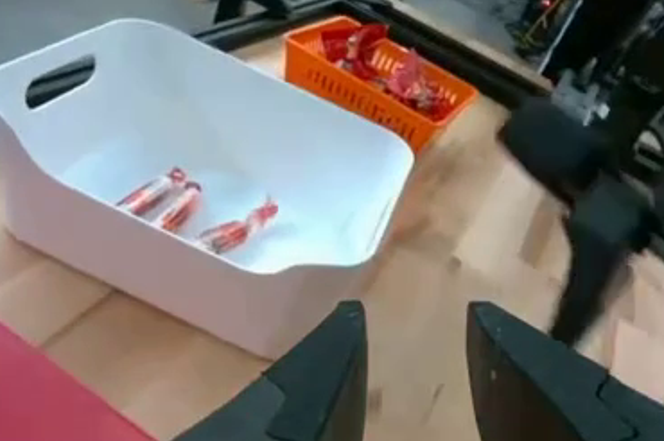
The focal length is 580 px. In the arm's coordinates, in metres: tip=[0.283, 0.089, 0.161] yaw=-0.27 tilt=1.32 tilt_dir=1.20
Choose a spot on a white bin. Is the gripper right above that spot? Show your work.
White bin: pixel (200, 284)
Going straight down, the gripper lands: below the picture
Error right in the picture ≈ -0.047 m
Error up in the picture ≈ 0.128 m
Picture right, in the arm's axes = (cos(yaw), sin(yaw)) = (cos(-0.27), sin(-0.27)) = (0.964, -0.267)
Picture up, in the arm's axes = (-sin(yaw), cos(yaw)) = (0.267, 0.964)
Move = error right * picture right + error up * picture up = -0.047 * (0.964, -0.267) + 0.128 * (0.267, 0.964) = (-0.011, 0.136) m
New position = tip + move = (0.283, 0.089) + (-0.011, 0.136) = (0.272, 0.225) m
Distance to move = sqrt((-0.011)^2 + 0.136^2) = 0.136 m
Lined up (within 0.02 m)? 0.136 >= 0.02, so no
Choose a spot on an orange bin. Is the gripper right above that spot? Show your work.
Orange bin: pixel (327, 67)
Going straight down, the gripper lands: below the picture
Error right in the picture ≈ -0.006 m
Error up in the picture ≈ 0.374 m
Picture right, in the arm's axes = (cos(yaw), sin(yaw)) = (cos(-0.27), sin(-0.27)) = (0.964, -0.267)
Picture up, in the arm's axes = (-sin(yaw), cos(yaw)) = (0.267, 0.964)
Move = error right * picture right + error up * picture up = -0.006 * (0.964, -0.267) + 0.374 * (0.267, 0.964) = (0.094, 0.362) m
New position = tip + move = (0.283, 0.089) + (0.094, 0.362) = (0.377, 0.451) m
Distance to move = sqrt(0.094^2 + 0.362^2) = 0.374 m
Lined up (within 0.02 m)? 0.374 >= 0.02, so no
